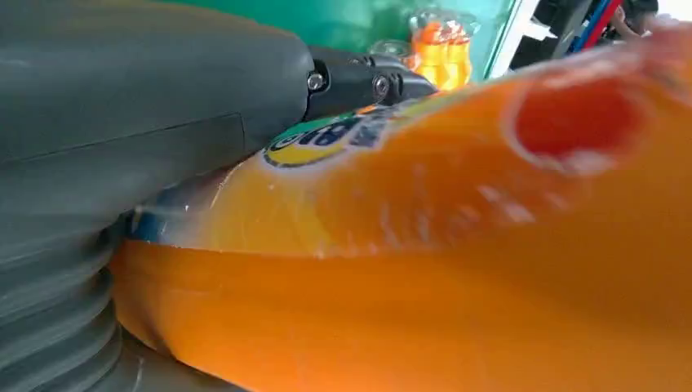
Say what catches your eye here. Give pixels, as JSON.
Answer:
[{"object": "bottle", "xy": [457, 246]}]

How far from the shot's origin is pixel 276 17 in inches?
11.42
